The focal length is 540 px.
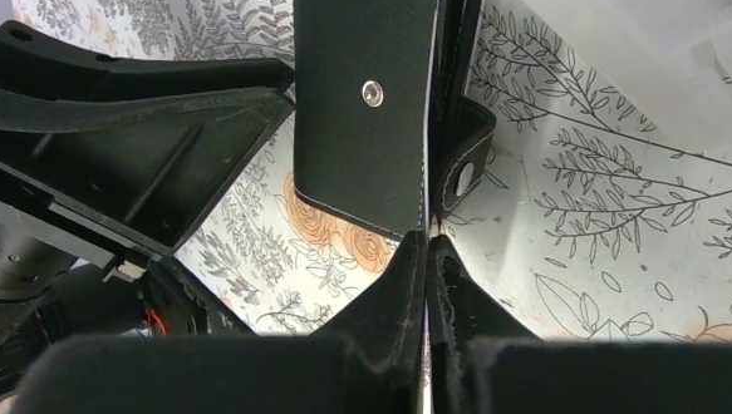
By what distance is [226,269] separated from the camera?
35.8 centimetres

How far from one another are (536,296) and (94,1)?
0.37 m

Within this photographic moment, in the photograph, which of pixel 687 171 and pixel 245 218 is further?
pixel 245 218

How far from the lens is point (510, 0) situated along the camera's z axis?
15.4cm

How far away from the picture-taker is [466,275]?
0.11 metres

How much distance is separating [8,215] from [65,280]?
224mm

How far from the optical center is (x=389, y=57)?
0.17m

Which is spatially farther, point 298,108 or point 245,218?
point 245,218

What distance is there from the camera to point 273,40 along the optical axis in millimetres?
250

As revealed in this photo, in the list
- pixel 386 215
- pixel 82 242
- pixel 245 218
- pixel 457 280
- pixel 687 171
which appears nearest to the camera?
pixel 457 280

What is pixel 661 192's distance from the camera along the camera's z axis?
138 mm

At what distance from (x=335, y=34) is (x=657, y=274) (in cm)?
12.8

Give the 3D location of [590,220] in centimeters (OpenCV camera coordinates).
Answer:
(6.7, 0.4, 15.6)

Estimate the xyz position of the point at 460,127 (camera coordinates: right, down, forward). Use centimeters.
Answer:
(3.0, -2.6, 17.1)

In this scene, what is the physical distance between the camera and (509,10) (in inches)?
6.14

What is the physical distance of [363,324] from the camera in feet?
0.28

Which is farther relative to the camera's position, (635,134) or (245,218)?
(245,218)

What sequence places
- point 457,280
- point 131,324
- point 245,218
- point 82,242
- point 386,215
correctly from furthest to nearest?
point 131,324 > point 245,218 > point 82,242 > point 386,215 > point 457,280

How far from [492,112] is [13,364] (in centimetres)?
36.0

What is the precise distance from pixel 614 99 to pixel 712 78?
0.06 m

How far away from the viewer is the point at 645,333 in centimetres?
15.3

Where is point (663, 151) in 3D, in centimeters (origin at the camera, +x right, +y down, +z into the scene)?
(7.8, -1.5, 13.4)

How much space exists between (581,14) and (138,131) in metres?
0.18
